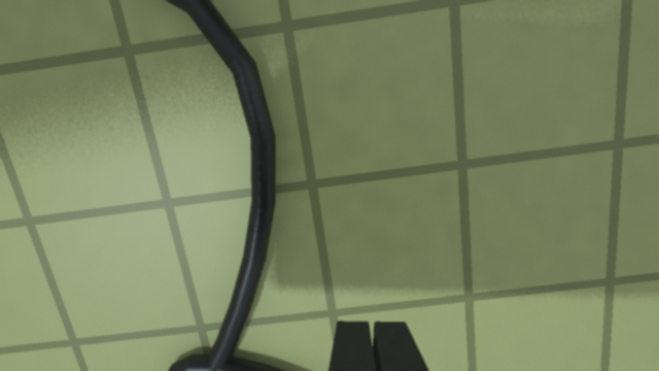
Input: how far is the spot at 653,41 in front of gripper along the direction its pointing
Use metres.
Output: 0.025
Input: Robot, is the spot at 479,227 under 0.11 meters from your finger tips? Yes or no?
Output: Yes
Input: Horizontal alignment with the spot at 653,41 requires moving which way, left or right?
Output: right
